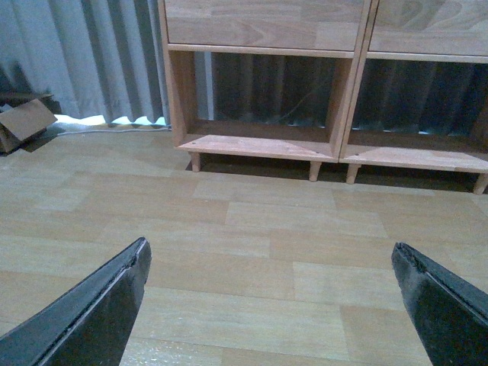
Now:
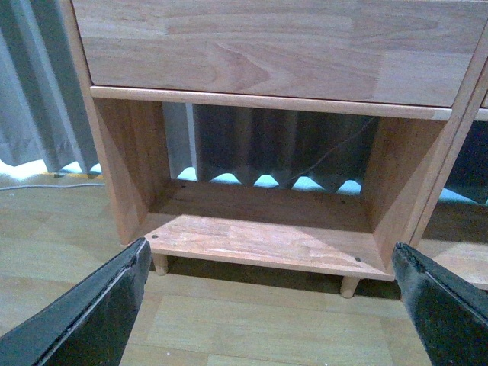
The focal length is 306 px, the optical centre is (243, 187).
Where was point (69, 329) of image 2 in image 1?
on the gripper
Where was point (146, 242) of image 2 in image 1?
on the gripper
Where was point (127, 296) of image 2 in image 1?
on the gripper
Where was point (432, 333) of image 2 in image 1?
on the gripper
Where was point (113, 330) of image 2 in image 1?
on the gripper
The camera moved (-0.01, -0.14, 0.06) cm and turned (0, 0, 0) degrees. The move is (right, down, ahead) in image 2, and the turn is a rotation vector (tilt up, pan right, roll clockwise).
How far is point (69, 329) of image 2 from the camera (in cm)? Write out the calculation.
Same point in image 1: it moves with the camera, so can't triangulate
Depth by eye ≈ 6.3 cm
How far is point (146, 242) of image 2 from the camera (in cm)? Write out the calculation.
Same point in image 1: it moves with the camera, so can't triangulate
Depth by eye ≈ 9.8 cm
